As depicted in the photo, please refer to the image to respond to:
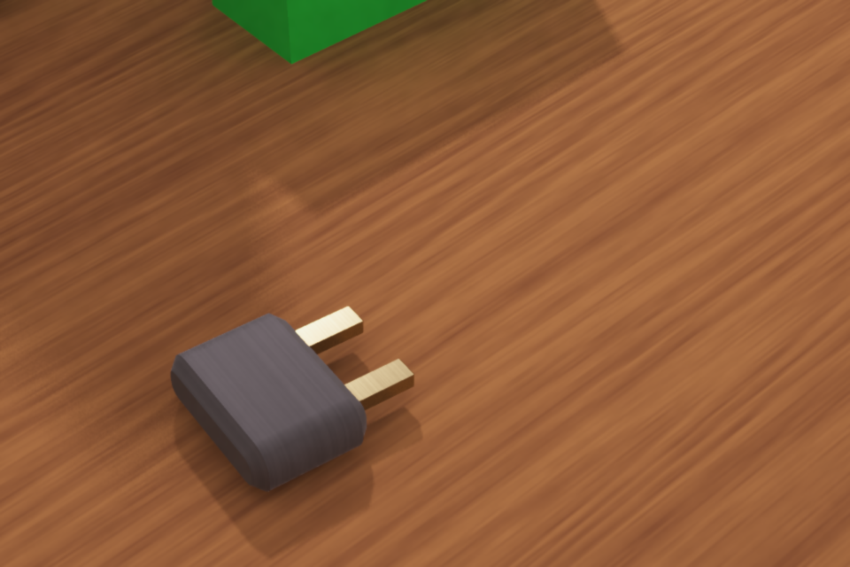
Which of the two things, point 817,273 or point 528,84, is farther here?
point 528,84

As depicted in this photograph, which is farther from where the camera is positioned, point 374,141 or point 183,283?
point 374,141

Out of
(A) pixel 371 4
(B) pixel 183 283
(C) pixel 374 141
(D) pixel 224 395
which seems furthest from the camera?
(A) pixel 371 4

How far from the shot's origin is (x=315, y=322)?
0.441 m

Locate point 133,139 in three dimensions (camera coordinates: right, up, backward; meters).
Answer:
(-0.081, 0.040, -0.509)

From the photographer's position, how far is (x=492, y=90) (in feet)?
1.719

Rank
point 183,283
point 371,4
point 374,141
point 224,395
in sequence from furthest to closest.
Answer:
point 371,4 → point 374,141 → point 183,283 → point 224,395

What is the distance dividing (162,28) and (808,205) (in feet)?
0.652

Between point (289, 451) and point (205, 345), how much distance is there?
3.8 cm

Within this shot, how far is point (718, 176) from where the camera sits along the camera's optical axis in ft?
1.622

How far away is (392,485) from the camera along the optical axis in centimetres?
41.4

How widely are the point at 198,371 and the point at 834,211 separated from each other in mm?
176

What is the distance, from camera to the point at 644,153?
1.647 ft

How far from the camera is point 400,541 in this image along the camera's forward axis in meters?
0.402

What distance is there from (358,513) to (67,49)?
201 mm

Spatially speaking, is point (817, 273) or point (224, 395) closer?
point (224, 395)

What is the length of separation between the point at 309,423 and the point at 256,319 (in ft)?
0.123

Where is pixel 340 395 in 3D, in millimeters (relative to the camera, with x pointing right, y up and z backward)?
(-19, -25, -415)

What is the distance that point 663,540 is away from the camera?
1.318ft

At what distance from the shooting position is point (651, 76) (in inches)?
20.80

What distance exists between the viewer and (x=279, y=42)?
53.4cm

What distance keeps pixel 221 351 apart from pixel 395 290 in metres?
0.055

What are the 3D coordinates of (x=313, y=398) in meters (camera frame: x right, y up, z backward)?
(-0.025, -0.026, -0.415)
